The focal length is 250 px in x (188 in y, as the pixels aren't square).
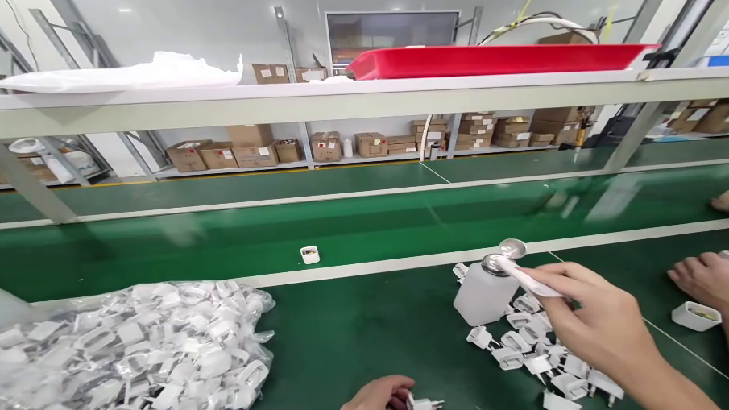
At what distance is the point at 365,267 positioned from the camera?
19.26 inches

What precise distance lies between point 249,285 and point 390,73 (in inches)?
20.49

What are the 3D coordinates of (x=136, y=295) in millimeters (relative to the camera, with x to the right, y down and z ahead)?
(-365, 192, 394)

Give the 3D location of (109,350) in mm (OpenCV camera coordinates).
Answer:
(-357, 269, 341)

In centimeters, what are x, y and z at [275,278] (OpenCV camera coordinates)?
(-16.8, 18.5, 47.1)

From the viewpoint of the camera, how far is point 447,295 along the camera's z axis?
1.532ft

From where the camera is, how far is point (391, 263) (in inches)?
19.58

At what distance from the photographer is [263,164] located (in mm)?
3125

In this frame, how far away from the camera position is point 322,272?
0.477m

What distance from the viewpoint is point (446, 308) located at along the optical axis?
1.440 feet

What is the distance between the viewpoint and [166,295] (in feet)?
1.300

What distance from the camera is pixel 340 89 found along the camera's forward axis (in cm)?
35.0

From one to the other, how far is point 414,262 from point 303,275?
0.723 ft

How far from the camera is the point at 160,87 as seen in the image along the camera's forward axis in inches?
11.82
